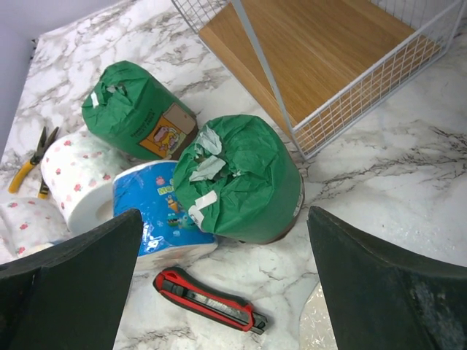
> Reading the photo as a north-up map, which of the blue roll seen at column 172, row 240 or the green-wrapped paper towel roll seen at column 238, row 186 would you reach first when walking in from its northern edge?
the green-wrapped paper towel roll
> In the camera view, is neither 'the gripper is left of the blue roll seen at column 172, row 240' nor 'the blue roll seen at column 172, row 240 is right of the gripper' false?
no
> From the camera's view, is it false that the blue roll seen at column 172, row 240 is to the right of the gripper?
yes
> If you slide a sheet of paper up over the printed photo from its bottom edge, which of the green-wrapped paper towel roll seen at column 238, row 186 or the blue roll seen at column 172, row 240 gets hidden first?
the blue roll
